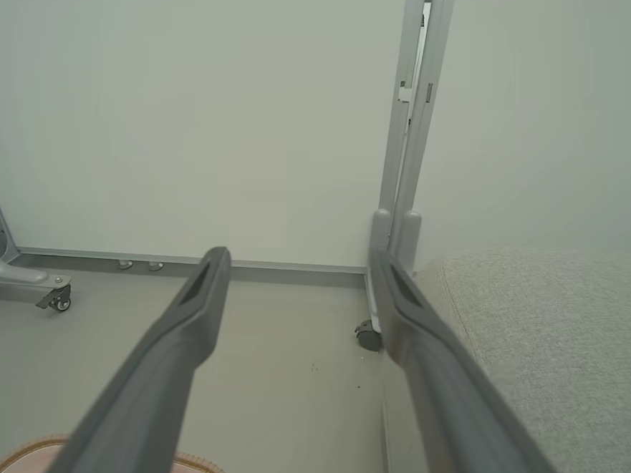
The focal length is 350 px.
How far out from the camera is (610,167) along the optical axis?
2.385ft

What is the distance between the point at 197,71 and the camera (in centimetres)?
65.8

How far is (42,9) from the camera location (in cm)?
59.9

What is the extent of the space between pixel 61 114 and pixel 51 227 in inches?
11.89

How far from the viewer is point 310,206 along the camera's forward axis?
79.3cm

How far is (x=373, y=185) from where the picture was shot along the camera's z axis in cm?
76.8

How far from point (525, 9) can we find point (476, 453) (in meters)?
0.767

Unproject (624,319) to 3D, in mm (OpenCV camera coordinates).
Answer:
(268, 72, 319)

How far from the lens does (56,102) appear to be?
684mm

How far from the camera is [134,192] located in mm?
783

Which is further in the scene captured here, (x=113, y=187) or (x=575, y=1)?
(x=113, y=187)

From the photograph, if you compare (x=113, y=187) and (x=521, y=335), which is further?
(x=113, y=187)

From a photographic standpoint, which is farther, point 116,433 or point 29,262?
point 29,262

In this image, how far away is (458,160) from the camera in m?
0.732

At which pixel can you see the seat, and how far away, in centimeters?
(579,344), 30.0 centimeters

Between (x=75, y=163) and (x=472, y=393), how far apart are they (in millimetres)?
916

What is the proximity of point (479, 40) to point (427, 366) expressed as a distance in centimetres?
72.0

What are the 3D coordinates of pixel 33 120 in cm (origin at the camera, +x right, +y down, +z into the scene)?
(-61.9, -25.5, 70.2)
